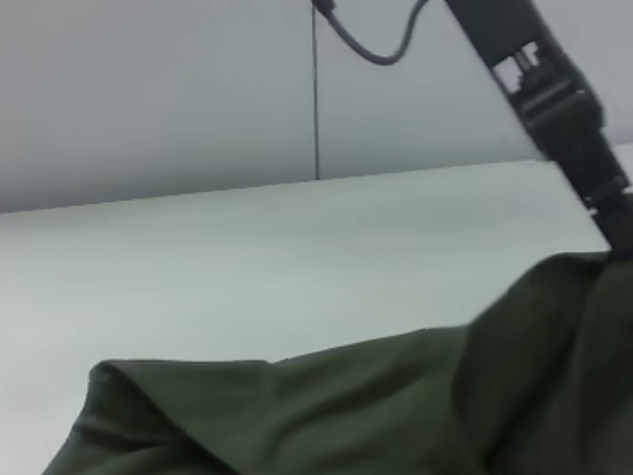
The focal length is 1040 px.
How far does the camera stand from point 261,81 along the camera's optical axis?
0.824m

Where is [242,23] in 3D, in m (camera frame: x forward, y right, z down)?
(0.804, -0.056, -0.163)

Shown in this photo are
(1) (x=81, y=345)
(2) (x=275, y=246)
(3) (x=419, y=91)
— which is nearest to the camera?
(1) (x=81, y=345)

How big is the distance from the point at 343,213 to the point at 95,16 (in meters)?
0.233

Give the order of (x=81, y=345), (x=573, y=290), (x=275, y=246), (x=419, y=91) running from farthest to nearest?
1. (x=419, y=91)
2. (x=275, y=246)
3. (x=81, y=345)
4. (x=573, y=290)

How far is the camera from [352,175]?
873 millimetres

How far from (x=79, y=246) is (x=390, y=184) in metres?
0.260

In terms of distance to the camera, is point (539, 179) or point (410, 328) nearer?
point (410, 328)

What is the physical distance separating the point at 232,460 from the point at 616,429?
0.574 feet

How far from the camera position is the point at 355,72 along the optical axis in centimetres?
84.1

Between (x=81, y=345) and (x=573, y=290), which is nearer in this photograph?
(x=573, y=290)

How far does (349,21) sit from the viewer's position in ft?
2.704

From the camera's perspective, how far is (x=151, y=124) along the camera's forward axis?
0.815 metres

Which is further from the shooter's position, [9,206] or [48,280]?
[9,206]

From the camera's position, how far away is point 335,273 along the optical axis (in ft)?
2.193

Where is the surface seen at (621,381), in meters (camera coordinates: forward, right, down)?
(0.505, 0.148, 0.070)

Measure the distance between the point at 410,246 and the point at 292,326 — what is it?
0.147m

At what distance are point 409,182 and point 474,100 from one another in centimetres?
9.3

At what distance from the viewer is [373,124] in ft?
2.826

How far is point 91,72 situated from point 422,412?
43.2cm

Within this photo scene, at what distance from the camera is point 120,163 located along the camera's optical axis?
2.693 feet

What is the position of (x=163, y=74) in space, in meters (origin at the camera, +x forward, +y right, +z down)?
(0.803, -0.117, -0.124)

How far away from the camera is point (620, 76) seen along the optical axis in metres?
0.903
